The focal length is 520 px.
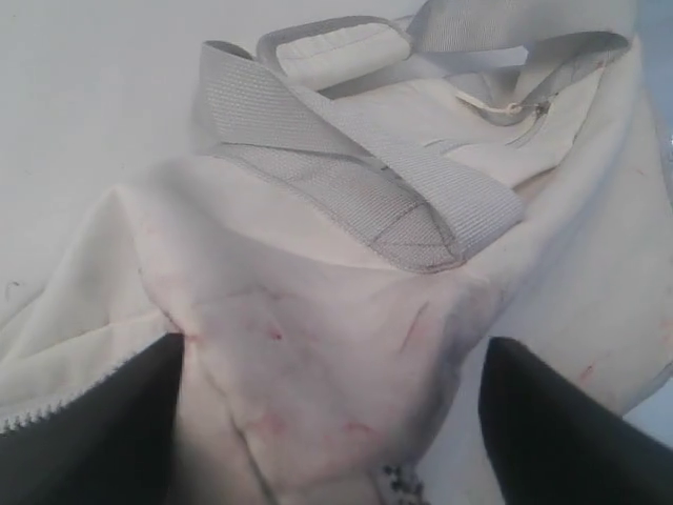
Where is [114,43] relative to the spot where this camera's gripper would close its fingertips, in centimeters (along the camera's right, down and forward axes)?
(-10.8, -12.1, 13.2)

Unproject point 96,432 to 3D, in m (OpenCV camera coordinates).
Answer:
(-0.034, 0.029, 0.075)

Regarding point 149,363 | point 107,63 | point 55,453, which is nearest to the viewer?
point 55,453

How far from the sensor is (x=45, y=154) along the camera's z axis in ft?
0.746

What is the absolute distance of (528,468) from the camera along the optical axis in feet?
0.314

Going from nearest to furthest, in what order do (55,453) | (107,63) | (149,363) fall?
(55,453) < (149,363) < (107,63)

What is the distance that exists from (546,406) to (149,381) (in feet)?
0.226

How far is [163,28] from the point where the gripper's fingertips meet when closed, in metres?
0.225

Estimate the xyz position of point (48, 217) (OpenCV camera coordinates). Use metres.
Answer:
(-0.124, -0.005, 0.227)

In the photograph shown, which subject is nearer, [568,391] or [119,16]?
[568,391]

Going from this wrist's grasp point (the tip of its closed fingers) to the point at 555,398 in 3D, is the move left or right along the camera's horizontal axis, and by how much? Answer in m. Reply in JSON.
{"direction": "right", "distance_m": 0.036}

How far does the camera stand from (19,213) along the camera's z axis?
8.67 inches

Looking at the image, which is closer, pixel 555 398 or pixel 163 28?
pixel 555 398

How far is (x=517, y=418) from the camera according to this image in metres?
0.100

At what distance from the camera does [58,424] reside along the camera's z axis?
0.253 ft

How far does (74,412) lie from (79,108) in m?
0.193

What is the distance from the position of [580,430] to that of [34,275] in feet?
0.706

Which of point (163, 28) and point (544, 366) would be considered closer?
point (544, 366)

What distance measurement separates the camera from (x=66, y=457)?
0.068 m

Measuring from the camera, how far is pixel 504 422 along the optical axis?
106mm

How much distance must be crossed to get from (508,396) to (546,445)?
0.015 meters

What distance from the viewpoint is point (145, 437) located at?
0.090 metres

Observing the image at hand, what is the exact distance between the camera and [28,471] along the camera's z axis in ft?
0.210

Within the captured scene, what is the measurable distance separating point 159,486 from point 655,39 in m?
0.591

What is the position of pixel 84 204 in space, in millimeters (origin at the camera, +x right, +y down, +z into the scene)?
(-113, -11, 236)

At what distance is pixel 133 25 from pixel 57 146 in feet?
0.247

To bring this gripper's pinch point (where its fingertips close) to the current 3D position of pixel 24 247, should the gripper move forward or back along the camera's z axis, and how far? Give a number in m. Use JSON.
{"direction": "forward", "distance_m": 0.100}
